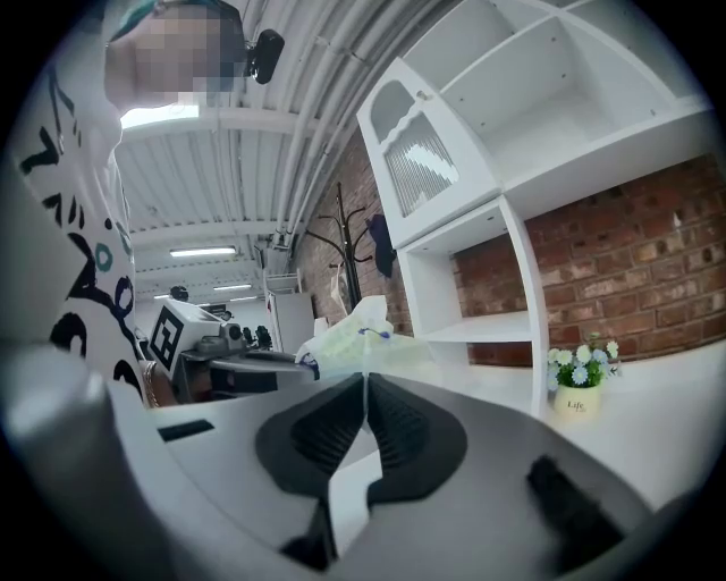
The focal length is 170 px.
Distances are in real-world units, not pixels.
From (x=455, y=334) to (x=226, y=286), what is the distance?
4.851 metres

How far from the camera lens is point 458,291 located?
636 mm

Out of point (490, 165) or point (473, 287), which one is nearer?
point (490, 165)

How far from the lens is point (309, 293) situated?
2416mm

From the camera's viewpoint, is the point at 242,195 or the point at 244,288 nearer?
the point at 242,195

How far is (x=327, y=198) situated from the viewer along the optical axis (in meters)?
1.729

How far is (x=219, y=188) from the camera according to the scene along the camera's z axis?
1.669 m

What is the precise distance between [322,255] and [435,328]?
5.708 ft

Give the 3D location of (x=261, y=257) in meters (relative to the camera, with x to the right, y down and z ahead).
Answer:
(-2.216, -0.709, 3.320)

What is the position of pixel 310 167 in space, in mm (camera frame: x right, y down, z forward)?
(-533, -1200, 1425)

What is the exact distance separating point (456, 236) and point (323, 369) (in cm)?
41.8

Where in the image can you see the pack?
(348,335)

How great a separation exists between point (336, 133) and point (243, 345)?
1.642 metres

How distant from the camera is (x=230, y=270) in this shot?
3479mm

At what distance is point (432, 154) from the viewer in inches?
12.78

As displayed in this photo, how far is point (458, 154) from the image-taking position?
10.48 inches

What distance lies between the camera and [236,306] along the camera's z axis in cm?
368.6

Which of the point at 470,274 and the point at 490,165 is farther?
the point at 470,274
